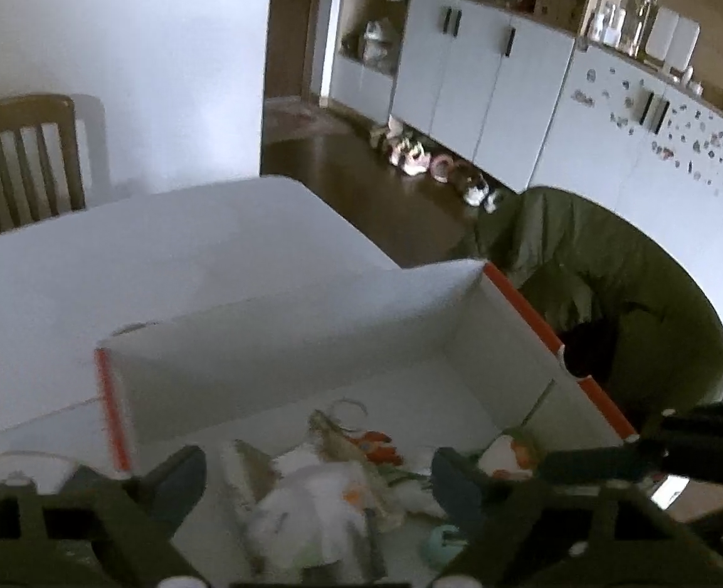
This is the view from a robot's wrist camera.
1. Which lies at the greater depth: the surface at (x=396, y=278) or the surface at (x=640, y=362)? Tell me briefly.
the surface at (x=640, y=362)
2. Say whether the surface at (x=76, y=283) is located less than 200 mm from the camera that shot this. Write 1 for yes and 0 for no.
0
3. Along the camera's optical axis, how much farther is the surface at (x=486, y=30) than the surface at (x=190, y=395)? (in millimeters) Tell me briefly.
That's about 1526 mm.
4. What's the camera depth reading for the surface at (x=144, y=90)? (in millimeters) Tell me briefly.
About 1005 mm.
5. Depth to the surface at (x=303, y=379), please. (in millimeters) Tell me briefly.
It's roughly 326 mm from the lens.
